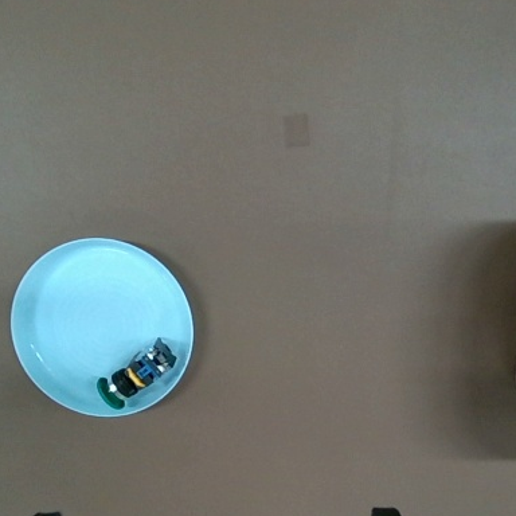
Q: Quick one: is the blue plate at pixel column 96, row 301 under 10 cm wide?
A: no
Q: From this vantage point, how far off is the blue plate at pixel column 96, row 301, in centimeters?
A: 53.7 cm
